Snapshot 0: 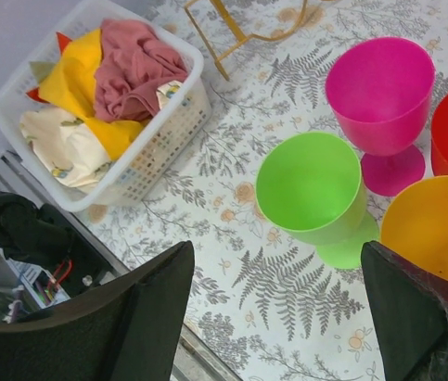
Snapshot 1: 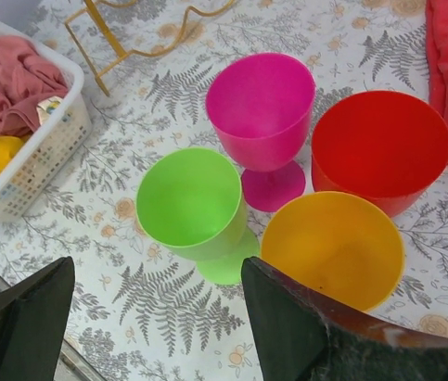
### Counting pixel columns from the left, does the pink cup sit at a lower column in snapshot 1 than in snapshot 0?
yes

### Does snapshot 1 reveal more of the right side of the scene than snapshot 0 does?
yes

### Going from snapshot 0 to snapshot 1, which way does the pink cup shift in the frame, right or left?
left

